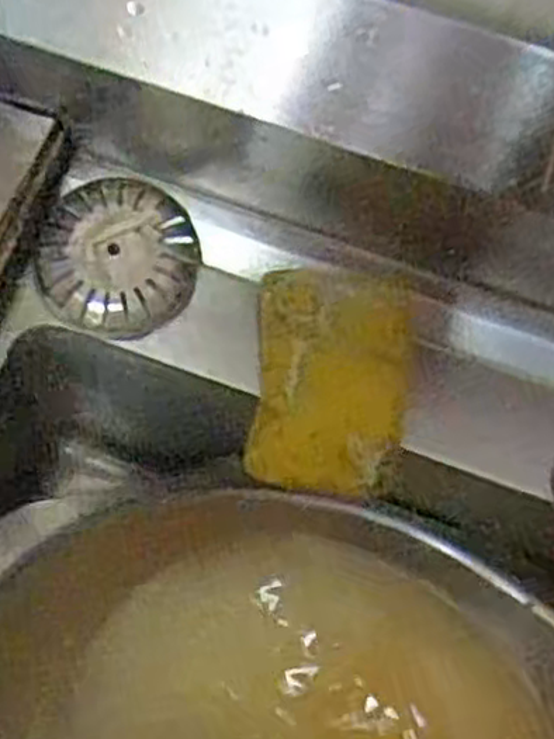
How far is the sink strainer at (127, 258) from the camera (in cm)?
43.7
